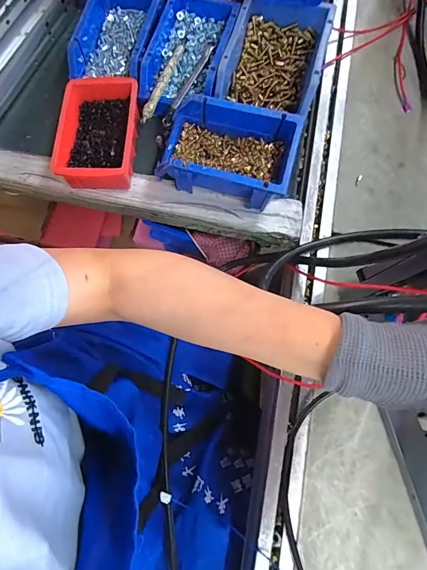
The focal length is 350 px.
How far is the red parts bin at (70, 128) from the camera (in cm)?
46.9
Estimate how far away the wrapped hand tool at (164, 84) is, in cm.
47.5
